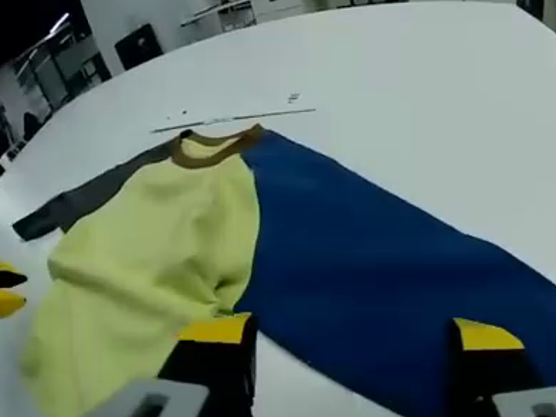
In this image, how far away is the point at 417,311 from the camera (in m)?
0.151

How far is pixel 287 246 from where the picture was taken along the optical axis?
21.2 cm

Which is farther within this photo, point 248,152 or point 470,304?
point 248,152

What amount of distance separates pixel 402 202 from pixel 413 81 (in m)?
0.211

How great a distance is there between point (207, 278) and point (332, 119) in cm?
21.9

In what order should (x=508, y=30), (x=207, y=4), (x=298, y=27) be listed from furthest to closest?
(x=207, y=4), (x=298, y=27), (x=508, y=30)

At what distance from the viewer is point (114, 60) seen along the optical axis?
254.5cm

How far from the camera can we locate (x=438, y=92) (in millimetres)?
292

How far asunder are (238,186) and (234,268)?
7.9 centimetres

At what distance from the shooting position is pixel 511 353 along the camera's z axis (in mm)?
65

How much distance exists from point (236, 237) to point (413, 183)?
14.4 centimetres

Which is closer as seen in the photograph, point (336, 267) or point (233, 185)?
point (336, 267)

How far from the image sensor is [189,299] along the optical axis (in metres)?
0.193

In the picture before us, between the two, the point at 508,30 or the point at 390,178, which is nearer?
the point at 390,178

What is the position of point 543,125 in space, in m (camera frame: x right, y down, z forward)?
(0.261, -0.080, 0.202)

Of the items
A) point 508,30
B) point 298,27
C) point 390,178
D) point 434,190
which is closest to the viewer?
point 434,190

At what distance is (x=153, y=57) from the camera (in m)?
2.289

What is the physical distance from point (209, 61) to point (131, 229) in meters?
0.552

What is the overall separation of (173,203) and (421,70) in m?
0.354

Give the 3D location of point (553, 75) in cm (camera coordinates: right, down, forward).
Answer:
(36.5, -17.9, 24.5)

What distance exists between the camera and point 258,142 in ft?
1.036

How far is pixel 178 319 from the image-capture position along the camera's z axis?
0.620ft

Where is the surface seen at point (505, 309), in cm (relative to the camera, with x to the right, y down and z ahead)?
(12.5, 6.3, 12.8)
